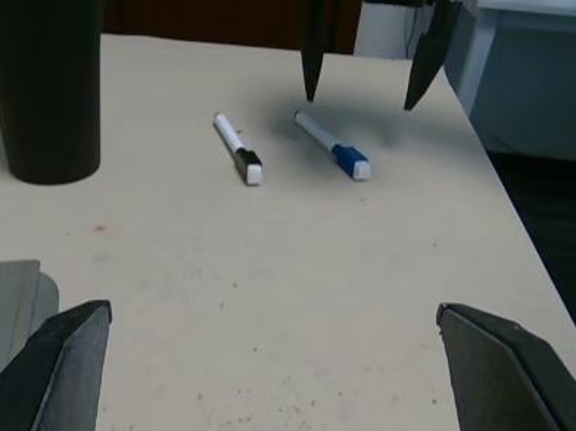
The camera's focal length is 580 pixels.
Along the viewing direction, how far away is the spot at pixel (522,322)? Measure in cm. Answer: The camera is 28.3cm from the spot at pixel (522,322).
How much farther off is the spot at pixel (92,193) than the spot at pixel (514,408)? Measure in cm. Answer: by 25.6cm
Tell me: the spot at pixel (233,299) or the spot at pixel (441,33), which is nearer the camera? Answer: Going with the spot at pixel (233,299).
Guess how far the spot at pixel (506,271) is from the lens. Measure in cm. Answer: 32.1cm from the camera.
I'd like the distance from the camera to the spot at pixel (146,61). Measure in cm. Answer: It's 59.0cm away.
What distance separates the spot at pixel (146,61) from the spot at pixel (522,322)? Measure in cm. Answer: Just about 45.0cm.
